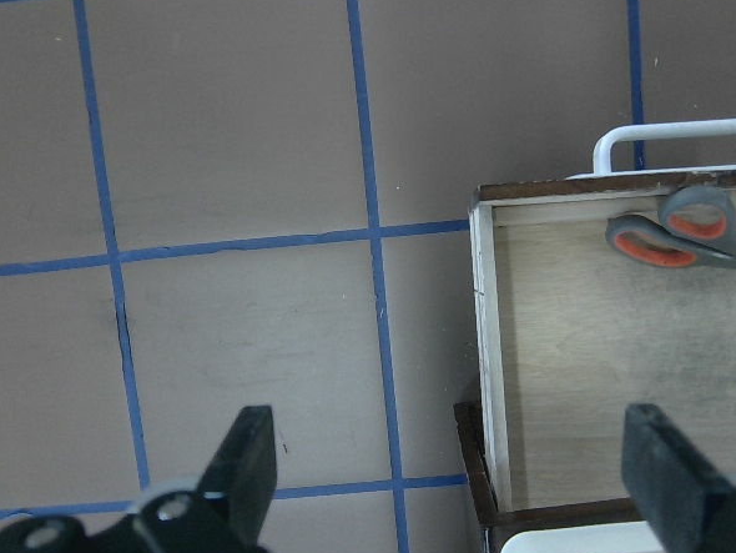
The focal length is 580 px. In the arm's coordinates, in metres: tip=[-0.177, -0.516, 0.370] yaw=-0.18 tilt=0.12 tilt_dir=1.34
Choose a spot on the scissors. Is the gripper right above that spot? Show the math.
Scissors: at (697, 234)
Spot straight below the gripper: (426, 275)
Offset right in the image ~ 0.168 m
Offset up in the image ~ 0.039 m
Image right, in the arm's axes = (cos(yaw), sin(yaw)) = (cos(-0.18), sin(-0.18)) = (0.984, -0.179)
Image up, in the arm's axes = (-sin(yaw), cos(yaw)) = (0.179, 0.984)
Move = offset right * image right + offset up * image up = 0.168 * (0.984, -0.179) + 0.039 * (0.179, 0.984) = (0.172, 0.008) m
Goal = tip + move = (-0.177, -0.516) + (0.172, 0.008) = (-0.005, -0.508) m
Length of the move = sqrt(0.172**2 + 0.008**2) = 0.172 m
Lined up (within 0.02 m)? 0.172 >= 0.02, so no
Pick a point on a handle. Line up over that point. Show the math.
Handle: at (639, 239)
Spot straight below the gripper: (426, 275)
Offset right in the image ~ 0.138 m
Offset up in the image ~ 0.035 m
Image right, in the arm's axes = (cos(yaw), sin(yaw)) = (cos(-0.18), sin(-0.18)) = (0.984, -0.179)
Image up, in the arm's axes = (-sin(yaw), cos(yaw)) = (0.179, 0.984)
Move = offset right * image right + offset up * image up = 0.138 * (0.984, -0.179) + 0.035 * (0.179, 0.984) = (0.142, 0.010) m
Goal = tip + move = (-0.177, -0.516) + (0.142, 0.010) = (-0.035, -0.506) m
Length of the move = sqrt(0.142**2 + 0.010**2) = 0.142 m
Already lined up (within 0.02 m)? 0.142 >= 0.02, so no
